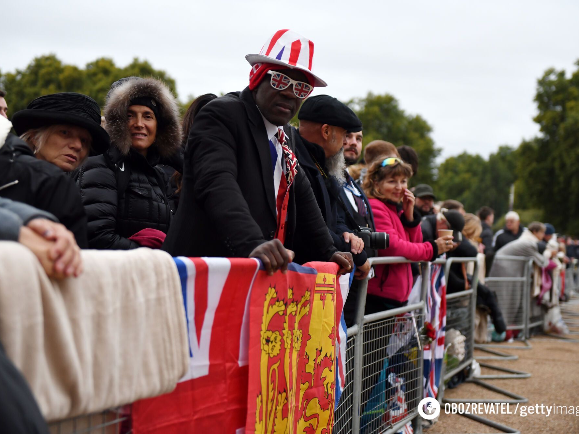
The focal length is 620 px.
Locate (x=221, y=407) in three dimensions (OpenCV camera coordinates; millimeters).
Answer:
(-235, 660, 2147)

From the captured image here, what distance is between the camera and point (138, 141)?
12.2 ft

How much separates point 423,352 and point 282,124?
289cm

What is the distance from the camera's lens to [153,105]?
3899 mm

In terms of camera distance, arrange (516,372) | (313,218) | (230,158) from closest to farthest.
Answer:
1. (230,158)
2. (313,218)
3. (516,372)

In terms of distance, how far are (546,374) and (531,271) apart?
3.20 meters

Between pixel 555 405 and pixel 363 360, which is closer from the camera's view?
pixel 363 360

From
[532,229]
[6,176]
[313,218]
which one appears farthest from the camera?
[532,229]

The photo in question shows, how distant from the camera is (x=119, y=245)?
10.5 ft

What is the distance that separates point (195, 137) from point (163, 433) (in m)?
1.38

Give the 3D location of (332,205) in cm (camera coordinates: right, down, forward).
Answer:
(29, -8, 417)

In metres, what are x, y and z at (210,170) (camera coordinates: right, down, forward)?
(-0.33, -0.20, 2.64)

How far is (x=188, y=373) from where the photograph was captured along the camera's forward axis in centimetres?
198

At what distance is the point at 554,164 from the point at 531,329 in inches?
1205

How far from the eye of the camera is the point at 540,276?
10.9 metres

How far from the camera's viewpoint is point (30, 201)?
6.93ft

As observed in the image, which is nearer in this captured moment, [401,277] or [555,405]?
[401,277]

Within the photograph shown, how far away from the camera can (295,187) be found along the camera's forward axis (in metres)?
3.25

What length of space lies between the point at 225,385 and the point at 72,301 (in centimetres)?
82

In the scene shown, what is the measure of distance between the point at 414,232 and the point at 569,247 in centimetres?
2523

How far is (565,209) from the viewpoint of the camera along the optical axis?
3914cm

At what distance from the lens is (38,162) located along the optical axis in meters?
2.17

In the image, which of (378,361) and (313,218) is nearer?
(313,218)
